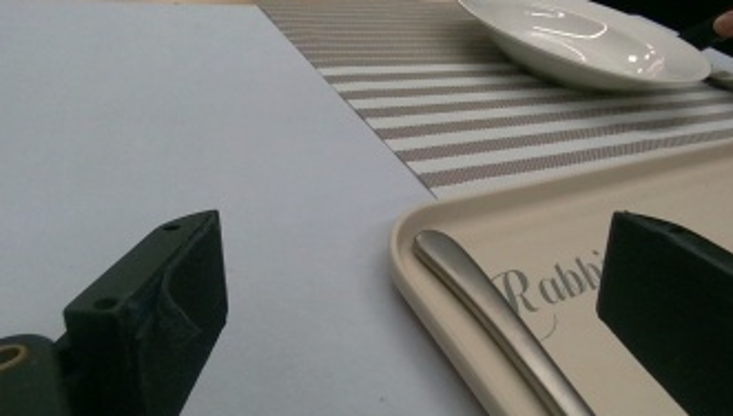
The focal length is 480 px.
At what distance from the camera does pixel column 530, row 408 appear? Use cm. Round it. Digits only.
15

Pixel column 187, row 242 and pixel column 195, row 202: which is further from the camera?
pixel column 195, row 202

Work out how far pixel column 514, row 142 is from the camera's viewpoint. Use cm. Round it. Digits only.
30

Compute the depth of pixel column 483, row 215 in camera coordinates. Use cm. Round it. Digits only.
22

